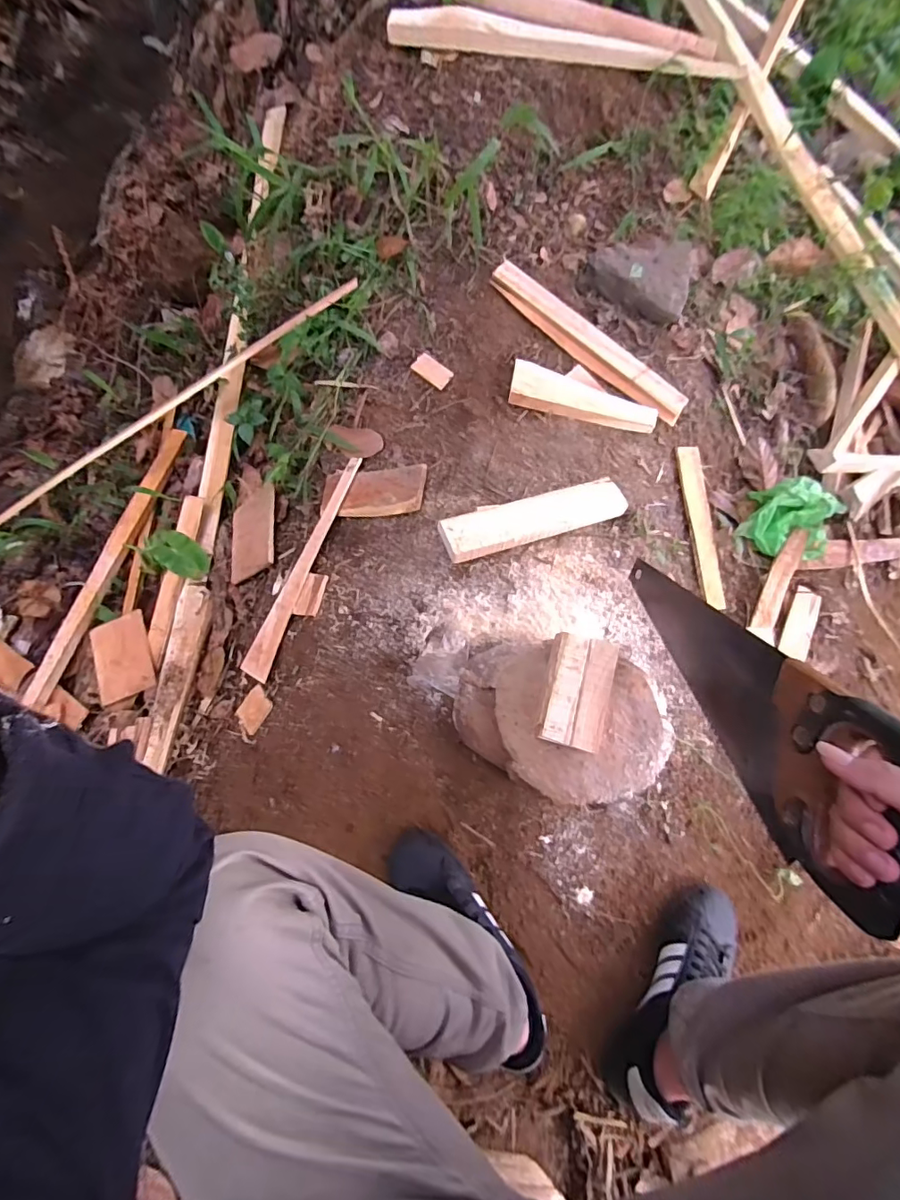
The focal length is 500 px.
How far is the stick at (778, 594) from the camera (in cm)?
91.0
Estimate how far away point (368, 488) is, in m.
0.825
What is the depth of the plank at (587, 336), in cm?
86.2
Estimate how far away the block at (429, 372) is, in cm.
87.7
